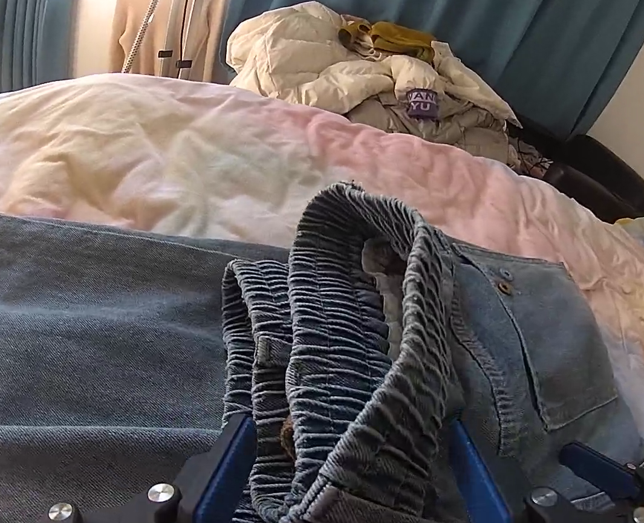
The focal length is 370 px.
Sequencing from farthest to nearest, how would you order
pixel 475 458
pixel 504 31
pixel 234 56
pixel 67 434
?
pixel 504 31 > pixel 234 56 > pixel 67 434 > pixel 475 458

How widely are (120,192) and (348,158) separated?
0.238 metres

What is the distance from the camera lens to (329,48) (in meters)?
0.935

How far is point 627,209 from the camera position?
0.939 meters

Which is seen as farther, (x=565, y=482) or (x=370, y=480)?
(x=565, y=482)

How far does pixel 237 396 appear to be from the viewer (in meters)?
0.150

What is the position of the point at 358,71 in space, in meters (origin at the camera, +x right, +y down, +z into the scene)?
(0.088, -0.520, 0.905)

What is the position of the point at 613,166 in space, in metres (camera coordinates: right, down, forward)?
(1.310, -0.513, 1.285)

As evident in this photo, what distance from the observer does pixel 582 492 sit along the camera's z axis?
146 mm

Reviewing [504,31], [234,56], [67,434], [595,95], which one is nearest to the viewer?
[67,434]

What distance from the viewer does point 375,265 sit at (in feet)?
0.589

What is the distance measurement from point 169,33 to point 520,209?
1.218m

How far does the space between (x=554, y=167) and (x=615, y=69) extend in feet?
3.476

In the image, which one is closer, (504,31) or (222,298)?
(222,298)

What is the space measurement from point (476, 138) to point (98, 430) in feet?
3.678

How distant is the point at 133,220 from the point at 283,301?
0.151m

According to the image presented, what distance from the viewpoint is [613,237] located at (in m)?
0.578

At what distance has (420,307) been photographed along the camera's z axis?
0.393 ft

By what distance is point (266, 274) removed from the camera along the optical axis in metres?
0.177

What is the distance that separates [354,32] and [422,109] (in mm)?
351

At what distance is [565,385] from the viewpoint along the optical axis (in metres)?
0.192

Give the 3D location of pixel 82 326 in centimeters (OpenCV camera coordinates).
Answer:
(-11.7, 2.6, 15.1)
